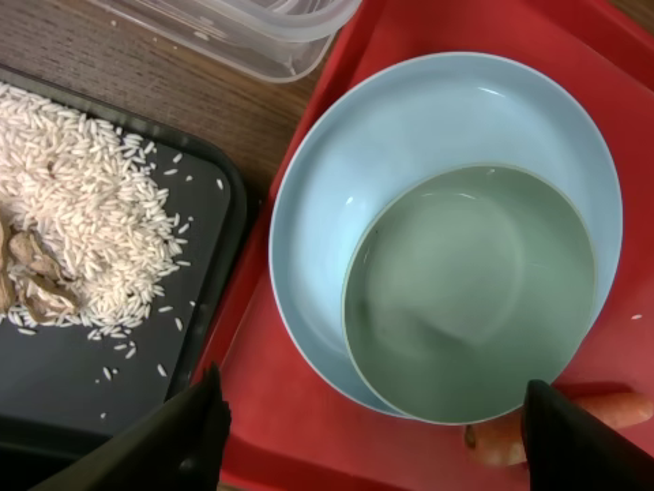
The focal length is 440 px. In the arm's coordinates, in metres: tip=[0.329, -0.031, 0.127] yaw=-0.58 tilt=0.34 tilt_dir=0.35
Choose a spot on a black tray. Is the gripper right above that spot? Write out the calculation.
Black tray: pixel (25, 401)
Going straight down, the gripper lands at: (320, 265)
Error right in the picture ~ -0.142 m
Error up in the picture ~ -0.063 m
Picture right, in the arm's axes = (cos(yaw), sin(yaw)) = (cos(-0.58), sin(-0.58)) = (0.836, -0.548)
Picture up, in the arm's axes = (-sin(yaw), cos(yaw)) = (0.548, 0.836)
Move = error right * picture right + error up * picture up = -0.142 * (0.836, -0.548) + (-0.063) * (0.548, 0.836) = (-0.153, 0.025) m
New position = tip + move = (0.329, -0.031) + (-0.153, 0.025) = (0.176, -0.006) m
Length of the move = sqrt((-0.153)**2 + 0.025**2) = 0.155 m
Lined up (within 0.02 m)? 0.155 >= 0.02, so no
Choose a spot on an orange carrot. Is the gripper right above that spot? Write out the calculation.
Orange carrot: pixel (621, 409)
Going straight down, the gripper lands at: (320, 265)
Error right in the picture ~ 0.178 m
Error up in the picture ~ -0.094 m
Picture right, in the arm's axes = (cos(yaw), sin(yaw)) = (cos(-0.58), sin(-0.58)) = (0.836, -0.548)
Picture up, in the arm's axes = (-sin(yaw), cos(yaw)) = (0.548, 0.836)
Move = error right * picture right + error up * picture up = 0.178 * (0.836, -0.548) + (-0.094) * (0.548, 0.836) = (0.097, -0.176) m
New position = tip + move = (0.329, -0.031) + (0.097, -0.176) = (0.426, -0.207) m
Length of the move = sqrt(0.097**2 + (-0.176)**2) = 0.201 m
Lined up (within 0.02 m)? 0.201 >= 0.02, so no
